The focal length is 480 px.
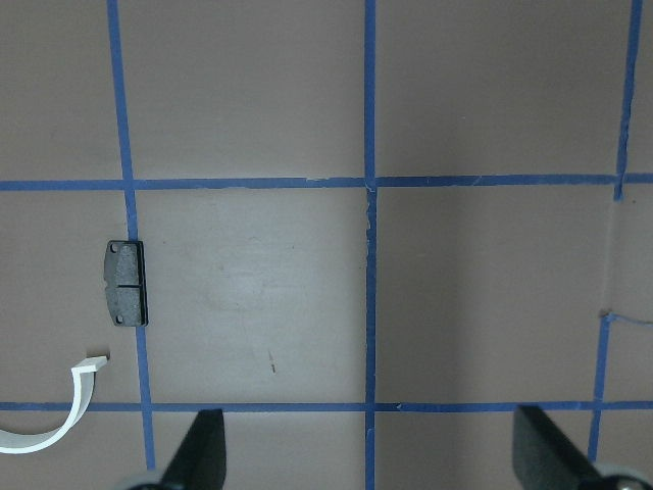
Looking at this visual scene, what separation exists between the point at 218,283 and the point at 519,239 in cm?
30.2

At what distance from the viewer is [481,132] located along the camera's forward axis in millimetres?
448

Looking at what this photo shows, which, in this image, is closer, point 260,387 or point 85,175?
point 85,175

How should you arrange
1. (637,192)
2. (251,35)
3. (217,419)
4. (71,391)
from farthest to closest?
1. (71,391)
2. (637,192)
3. (251,35)
4. (217,419)

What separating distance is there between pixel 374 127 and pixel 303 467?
0.369 meters

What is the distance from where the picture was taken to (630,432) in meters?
0.512

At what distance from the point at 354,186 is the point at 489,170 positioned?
5.09 inches

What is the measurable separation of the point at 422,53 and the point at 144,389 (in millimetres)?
437

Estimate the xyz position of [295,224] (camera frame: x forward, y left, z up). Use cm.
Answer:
(46.9, 3.9, 1.9)

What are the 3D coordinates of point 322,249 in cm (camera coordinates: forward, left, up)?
(47.4, 1.2, -0.6)

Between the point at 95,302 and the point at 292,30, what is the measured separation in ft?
1.086

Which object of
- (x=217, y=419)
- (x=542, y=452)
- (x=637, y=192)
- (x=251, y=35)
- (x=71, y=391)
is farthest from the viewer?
(x=71, y=391)

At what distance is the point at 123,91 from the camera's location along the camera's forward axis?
17.45 inches

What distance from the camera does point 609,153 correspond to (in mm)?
451

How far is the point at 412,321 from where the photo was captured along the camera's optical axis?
488 millimetres

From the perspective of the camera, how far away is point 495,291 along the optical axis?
1.581 feet

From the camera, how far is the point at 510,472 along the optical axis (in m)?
0.520

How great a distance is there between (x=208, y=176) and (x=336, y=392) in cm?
25.8

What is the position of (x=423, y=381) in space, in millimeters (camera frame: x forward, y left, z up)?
(502, -94, -144)

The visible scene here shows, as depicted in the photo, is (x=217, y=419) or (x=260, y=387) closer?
(x=217, y=419)

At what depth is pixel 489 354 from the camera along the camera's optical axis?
49.7cm

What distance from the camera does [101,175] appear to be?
46.1 cm

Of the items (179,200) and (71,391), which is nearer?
(179,200)
